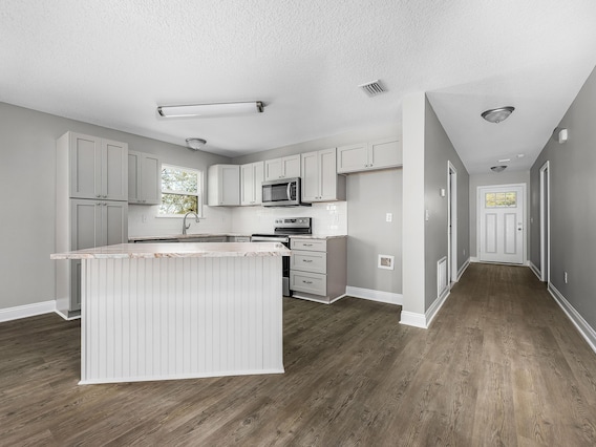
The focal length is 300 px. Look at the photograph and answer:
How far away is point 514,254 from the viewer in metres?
7.92

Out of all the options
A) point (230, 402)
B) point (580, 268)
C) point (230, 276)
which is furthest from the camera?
point (580, 268)

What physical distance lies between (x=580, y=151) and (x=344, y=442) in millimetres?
3596

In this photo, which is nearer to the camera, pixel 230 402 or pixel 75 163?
pixel 230 402

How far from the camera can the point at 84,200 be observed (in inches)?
138

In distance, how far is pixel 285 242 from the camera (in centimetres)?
456

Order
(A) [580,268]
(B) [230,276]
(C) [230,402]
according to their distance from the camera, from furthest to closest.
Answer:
1. (A) [580,268]
2. (B) [230,276]
3. (C) [230,402]

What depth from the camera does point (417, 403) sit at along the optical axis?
1.90 meters

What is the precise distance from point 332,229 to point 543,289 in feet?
11.9

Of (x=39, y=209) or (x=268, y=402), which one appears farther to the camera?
(x=39, y=209)

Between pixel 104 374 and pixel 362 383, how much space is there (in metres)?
1.81

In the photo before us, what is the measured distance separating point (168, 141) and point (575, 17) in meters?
4.81

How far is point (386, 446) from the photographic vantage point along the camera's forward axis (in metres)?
1.52

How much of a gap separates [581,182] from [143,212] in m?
5.44

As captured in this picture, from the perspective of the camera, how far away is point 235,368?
7.26 ft

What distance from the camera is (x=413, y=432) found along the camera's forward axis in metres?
1.63

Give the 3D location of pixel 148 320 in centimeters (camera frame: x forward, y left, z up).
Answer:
(210, 107, -69)

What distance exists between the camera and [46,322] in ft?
10.6

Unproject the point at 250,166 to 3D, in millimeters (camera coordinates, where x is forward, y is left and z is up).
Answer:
(5389, 871, 1027)

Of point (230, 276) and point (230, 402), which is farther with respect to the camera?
point (230, 276)

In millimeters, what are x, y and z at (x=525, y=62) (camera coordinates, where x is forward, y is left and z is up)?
(2565, -1860, 1324)

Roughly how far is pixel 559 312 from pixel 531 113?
2440 millimetres

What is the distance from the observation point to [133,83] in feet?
9.31
